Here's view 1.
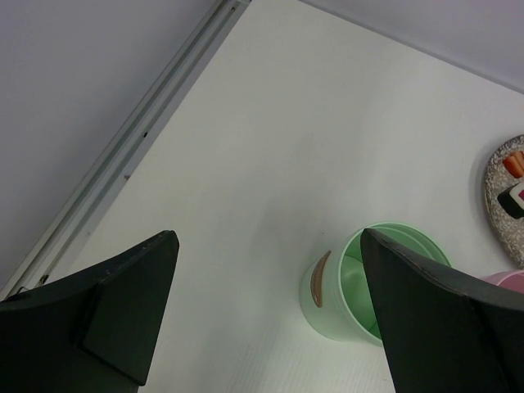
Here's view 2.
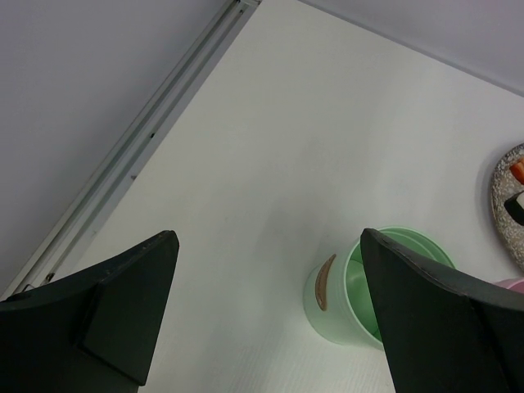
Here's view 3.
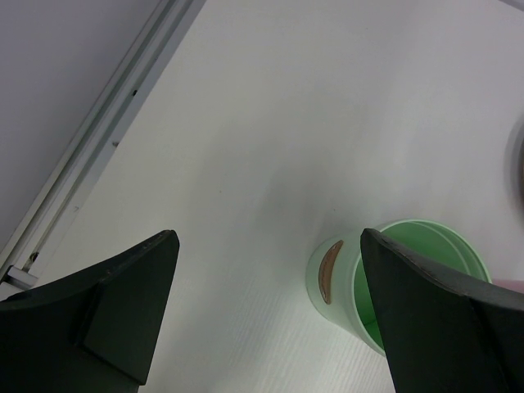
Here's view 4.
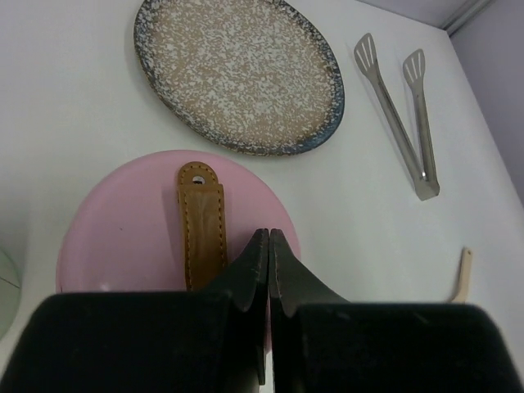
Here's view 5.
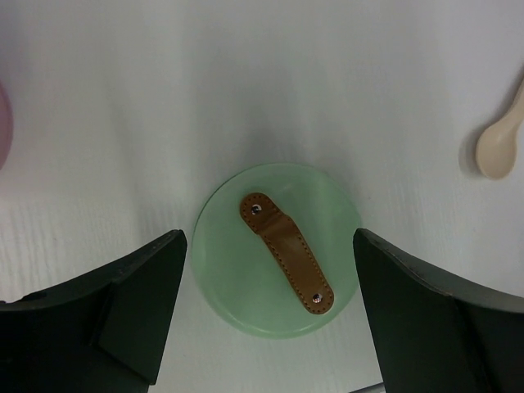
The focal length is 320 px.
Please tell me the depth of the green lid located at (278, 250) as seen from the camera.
17.7 centimeters
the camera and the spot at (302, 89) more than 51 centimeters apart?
no
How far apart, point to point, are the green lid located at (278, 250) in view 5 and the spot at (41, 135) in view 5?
15.0 centimeters
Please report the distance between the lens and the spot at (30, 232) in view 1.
40.6 centimeters
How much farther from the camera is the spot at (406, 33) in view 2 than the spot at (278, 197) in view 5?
39.0 centimeters
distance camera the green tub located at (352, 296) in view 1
39.1 centimeters
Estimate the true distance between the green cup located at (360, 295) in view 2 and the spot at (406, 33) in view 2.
48.3 centimeters
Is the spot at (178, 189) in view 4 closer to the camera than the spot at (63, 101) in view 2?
yes
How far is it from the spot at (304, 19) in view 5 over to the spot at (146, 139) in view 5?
12.7 centimeters
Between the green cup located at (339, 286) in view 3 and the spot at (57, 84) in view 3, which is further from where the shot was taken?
the spot at (57, 84) in view 3
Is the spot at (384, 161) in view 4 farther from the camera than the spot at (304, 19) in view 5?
yes
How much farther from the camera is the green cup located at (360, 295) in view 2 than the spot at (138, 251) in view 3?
27.1 centimeters
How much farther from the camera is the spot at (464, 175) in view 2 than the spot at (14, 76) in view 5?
30.9 centimeters
